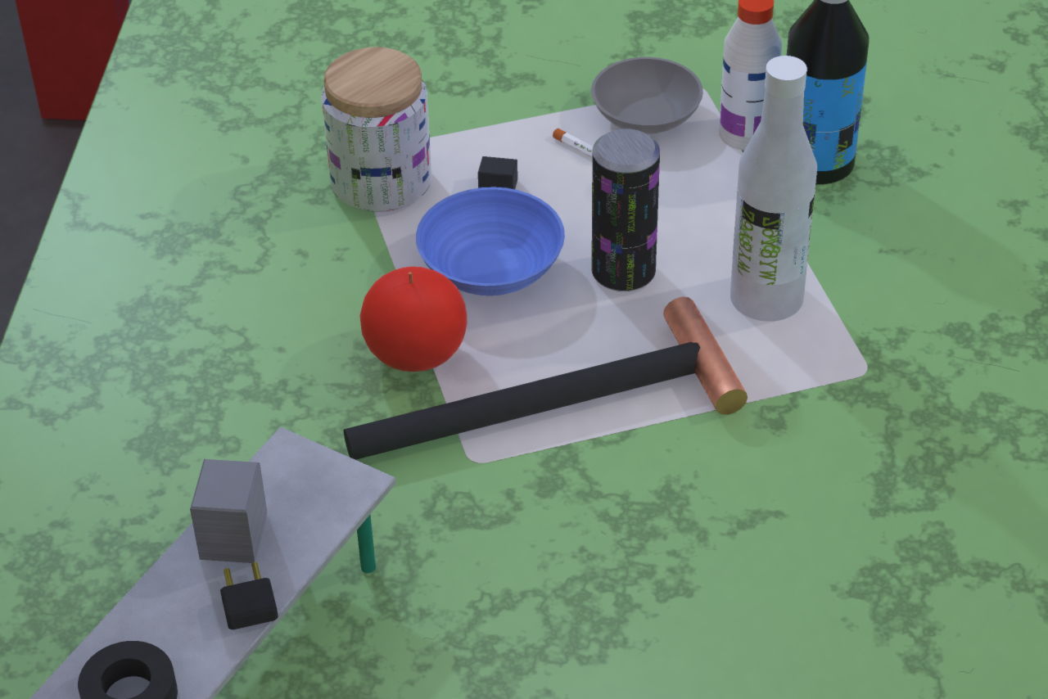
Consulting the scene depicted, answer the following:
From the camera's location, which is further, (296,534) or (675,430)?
(675,430)

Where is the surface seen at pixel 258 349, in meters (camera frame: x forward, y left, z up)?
(1.706, 0.213, 0.000)

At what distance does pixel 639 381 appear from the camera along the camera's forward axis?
165.1cm

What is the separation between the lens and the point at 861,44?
1756 mm

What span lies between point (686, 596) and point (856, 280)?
36.6 centimetres

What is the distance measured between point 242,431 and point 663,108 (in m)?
0.518

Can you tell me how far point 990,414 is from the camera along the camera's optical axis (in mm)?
1641

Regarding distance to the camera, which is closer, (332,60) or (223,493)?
(223,493)

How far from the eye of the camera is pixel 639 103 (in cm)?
191.8

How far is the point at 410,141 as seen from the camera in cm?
177.8

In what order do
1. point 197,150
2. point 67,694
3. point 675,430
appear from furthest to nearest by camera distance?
point 197,150 > point 675,430 > point 67,694

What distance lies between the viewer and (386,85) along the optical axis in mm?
1758

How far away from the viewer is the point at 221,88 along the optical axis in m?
1.952

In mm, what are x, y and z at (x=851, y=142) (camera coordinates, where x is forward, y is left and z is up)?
(1822, -280, 177)

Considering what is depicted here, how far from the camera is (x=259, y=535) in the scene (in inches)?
57.42

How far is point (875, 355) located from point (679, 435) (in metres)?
0.181

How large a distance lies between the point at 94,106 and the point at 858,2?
0.724 metres

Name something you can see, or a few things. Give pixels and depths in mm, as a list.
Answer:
- bottle [774,201]: 1631 mm
- bowl [647,94]: 1927 mm
